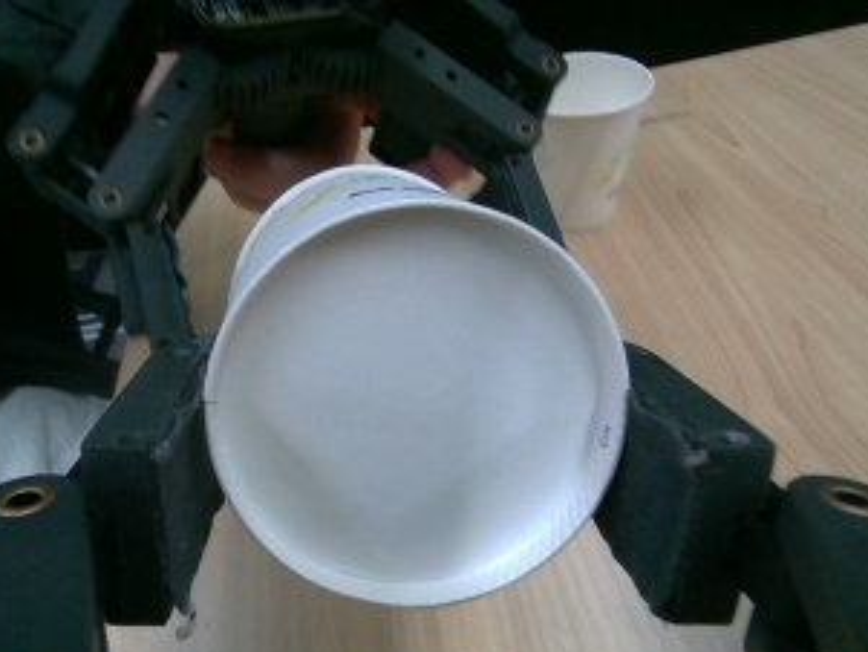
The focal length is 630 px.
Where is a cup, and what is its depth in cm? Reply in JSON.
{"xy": [413, 419], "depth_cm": 8.1}
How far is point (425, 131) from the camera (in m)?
0.174
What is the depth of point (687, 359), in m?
0.296
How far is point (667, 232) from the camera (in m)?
0.359
